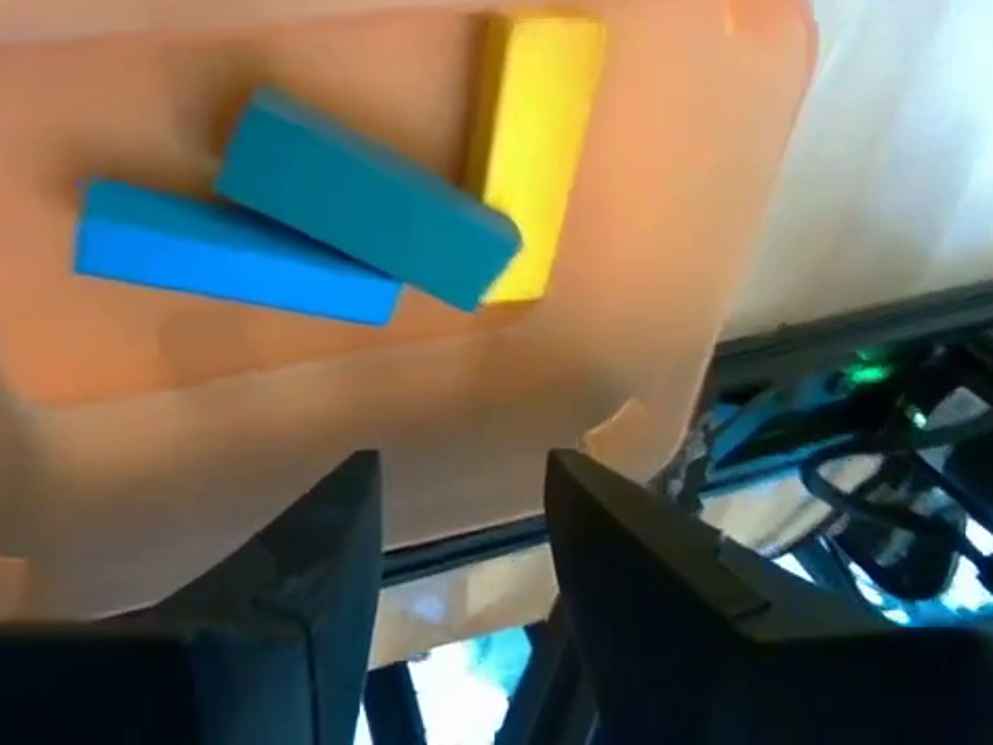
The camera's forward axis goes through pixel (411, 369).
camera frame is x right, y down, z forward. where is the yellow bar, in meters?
(0.031, -0.073, 0.155)
